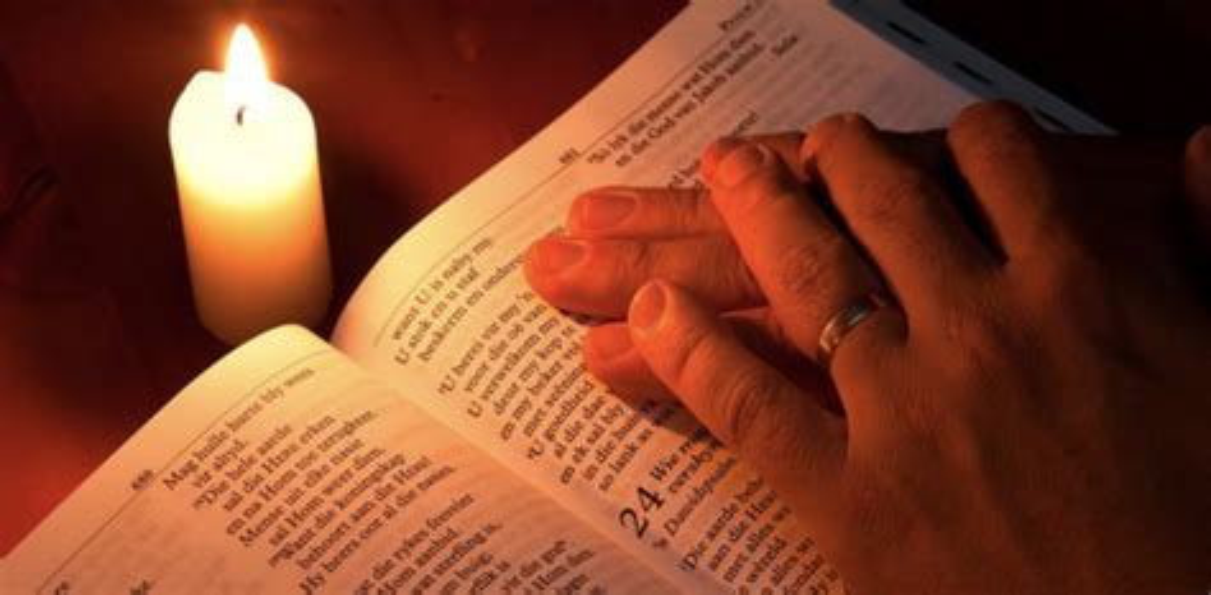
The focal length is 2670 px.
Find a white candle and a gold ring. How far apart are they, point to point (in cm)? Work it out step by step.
White candle: pixel (249, 197), depth ≈ 69.2 cm
Gold ring: pixel (849, 323), depth ≈ 66.9 cm
Gap across the image ≈ 15.7 cm
Depth gap = 69.2 - 66.9 = 2.3 cm
Straight-line distance = sqrt(gap across the image^2 + depth gap^2) = sqrt(15.7^2 + 2.3^2) = 15.9 cm
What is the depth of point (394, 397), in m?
0.690
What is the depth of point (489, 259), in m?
0.723
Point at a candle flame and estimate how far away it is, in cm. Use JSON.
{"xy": [246, 75], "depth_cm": 70.0}
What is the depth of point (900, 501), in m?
0.641
